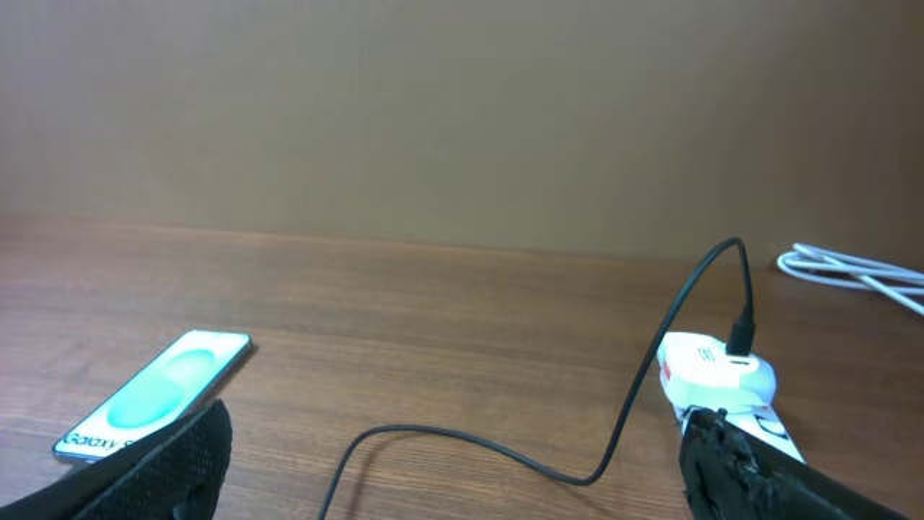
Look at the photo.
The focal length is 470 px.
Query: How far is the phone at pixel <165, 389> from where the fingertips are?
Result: Approximately 0.362 meters.
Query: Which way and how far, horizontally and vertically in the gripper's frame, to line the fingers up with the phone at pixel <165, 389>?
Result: Left 0.232 meters, down 0.174 meters.
